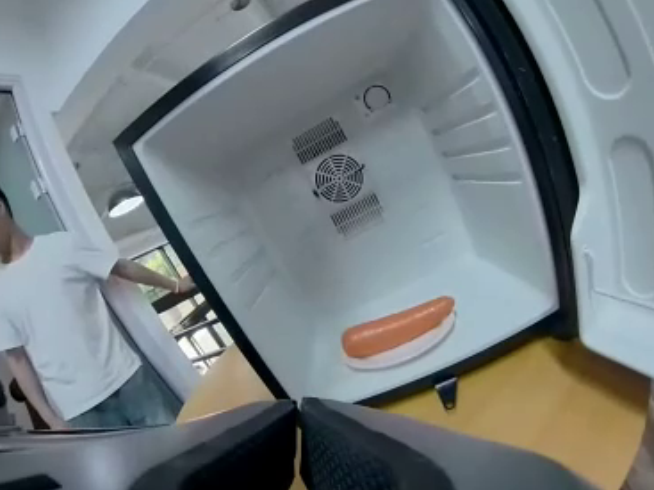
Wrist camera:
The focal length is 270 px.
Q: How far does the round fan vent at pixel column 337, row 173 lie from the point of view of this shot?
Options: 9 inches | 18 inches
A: 18 inches
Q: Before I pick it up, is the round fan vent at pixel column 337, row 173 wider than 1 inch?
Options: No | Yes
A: Yes
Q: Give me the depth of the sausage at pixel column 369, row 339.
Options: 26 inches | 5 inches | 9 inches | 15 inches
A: 15 inches
